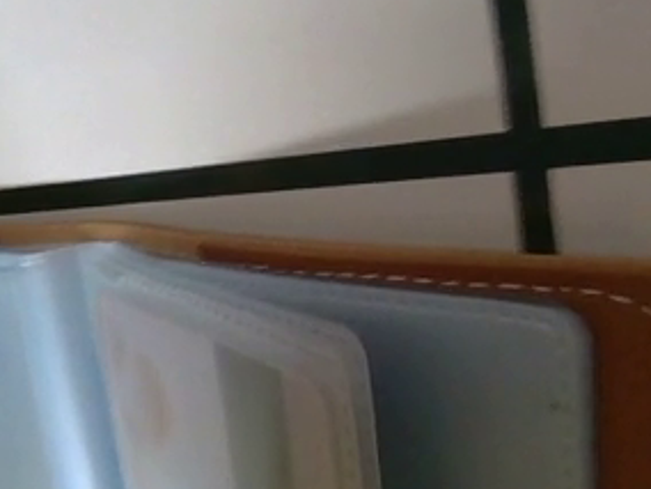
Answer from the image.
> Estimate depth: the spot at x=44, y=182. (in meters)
0.133 m
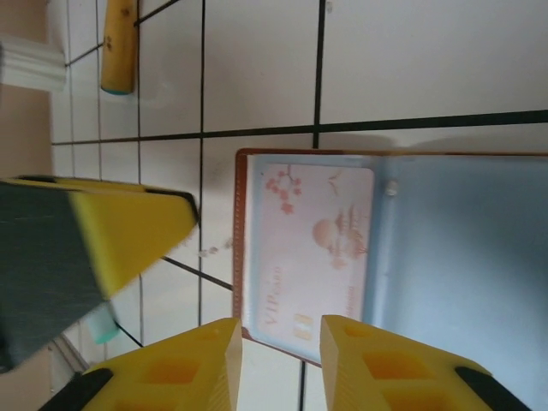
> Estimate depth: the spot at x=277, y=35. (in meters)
0.181 m
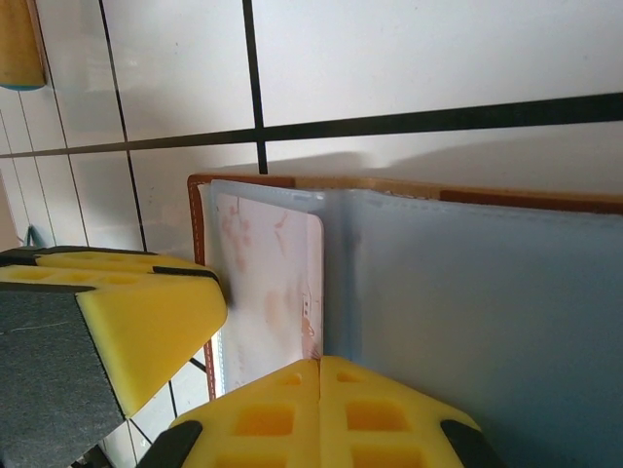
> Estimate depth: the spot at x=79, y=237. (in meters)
0.275 m
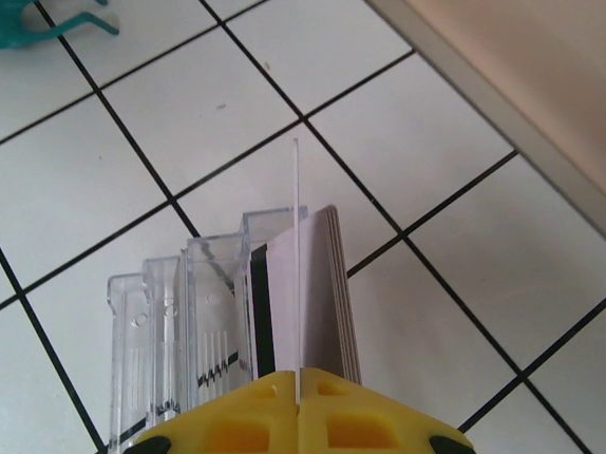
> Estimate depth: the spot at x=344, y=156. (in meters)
0.267 m
